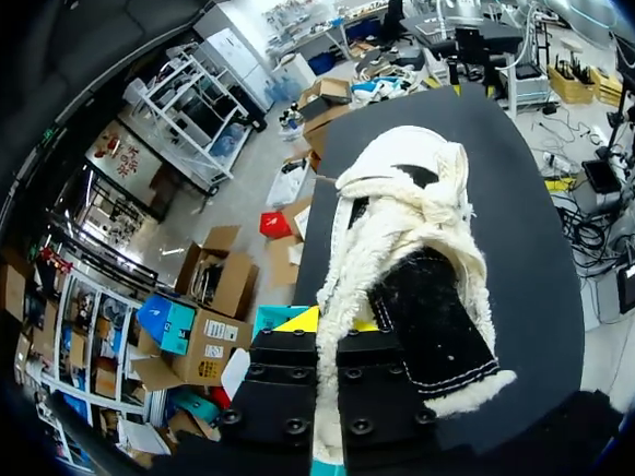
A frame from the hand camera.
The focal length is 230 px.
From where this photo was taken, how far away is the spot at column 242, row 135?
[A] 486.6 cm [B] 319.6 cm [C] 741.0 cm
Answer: B
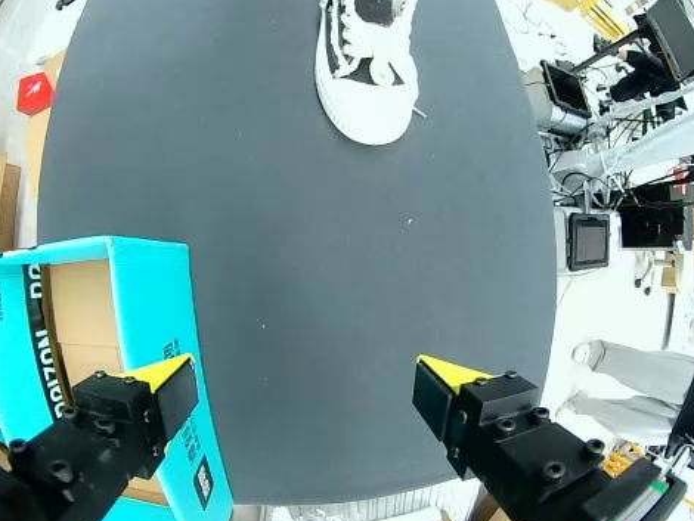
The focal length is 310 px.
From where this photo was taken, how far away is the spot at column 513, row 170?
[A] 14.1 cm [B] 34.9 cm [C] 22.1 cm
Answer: B
